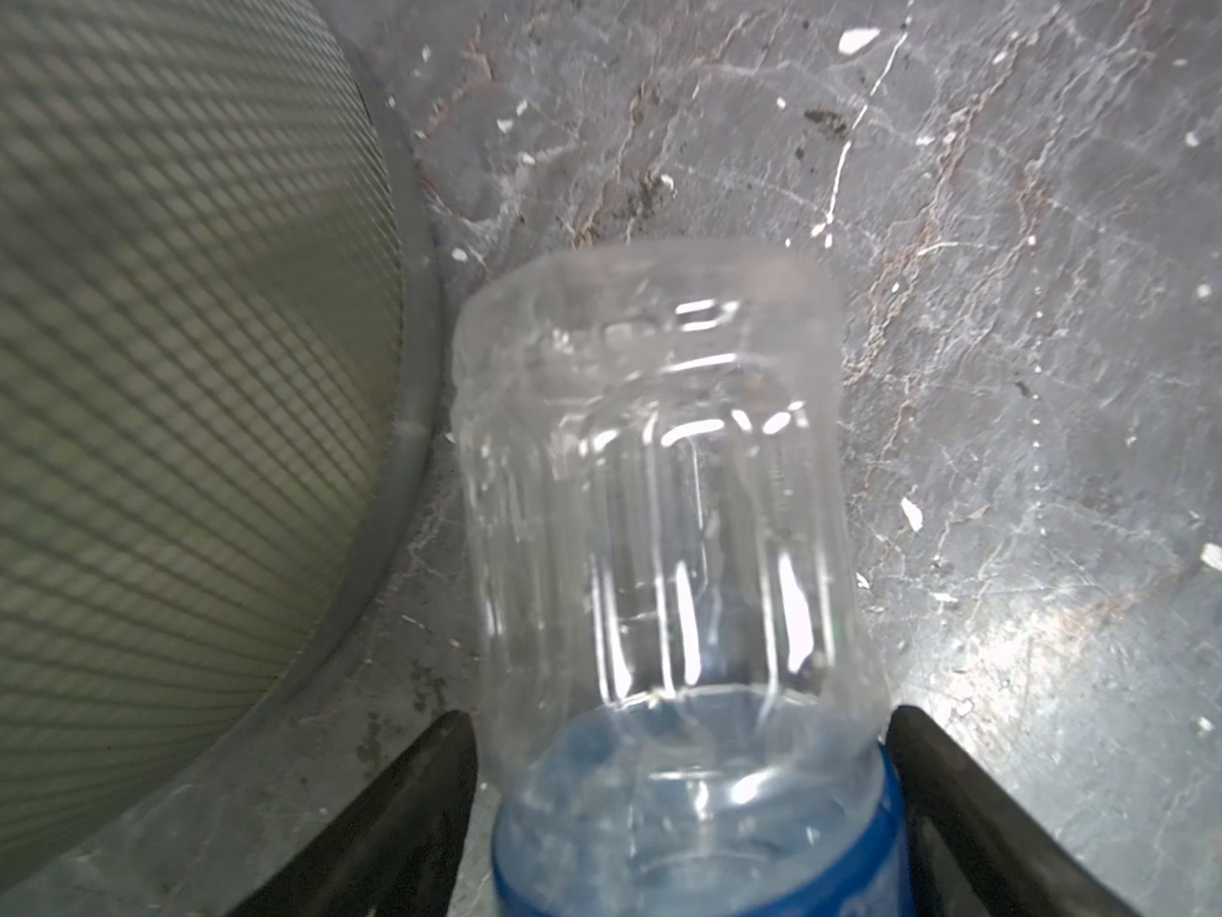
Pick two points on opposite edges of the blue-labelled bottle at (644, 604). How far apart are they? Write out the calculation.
Physical span ≈ 8.7 cm
Edges: (482, 622), (854, 581)
Span in the image = √((854 - 482)² + (622 - 581)²) = 374 px
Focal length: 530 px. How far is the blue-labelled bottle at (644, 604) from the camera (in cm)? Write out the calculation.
Depth = focal length × physical span / span in the image = 530 × 8.7 / 374 = 12.3 cm
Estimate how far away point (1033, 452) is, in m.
0.12
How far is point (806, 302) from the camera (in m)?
0.12
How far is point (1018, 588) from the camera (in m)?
0.11
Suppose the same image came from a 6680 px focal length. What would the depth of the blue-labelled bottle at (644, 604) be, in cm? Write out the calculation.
Depth = focal length × physical span / span in the image = 6680 × 8.7 / 374 = 155.4 cm
